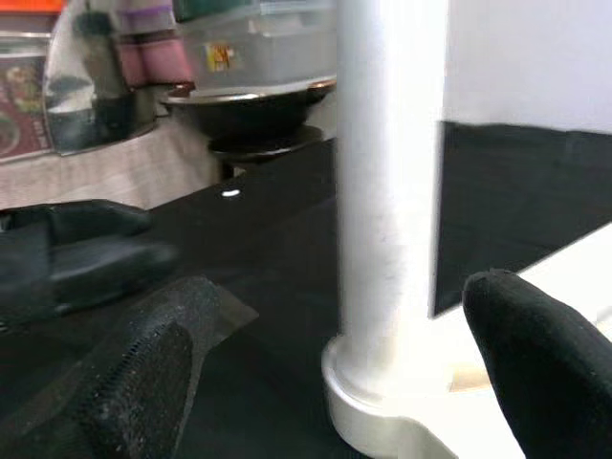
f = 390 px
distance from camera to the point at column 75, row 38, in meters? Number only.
0.712
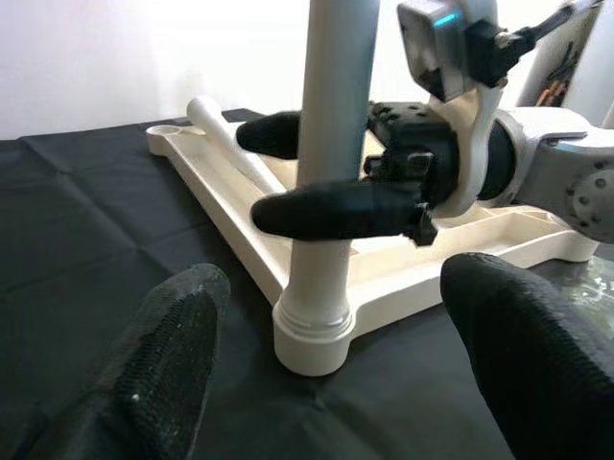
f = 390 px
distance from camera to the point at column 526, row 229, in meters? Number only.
0.420
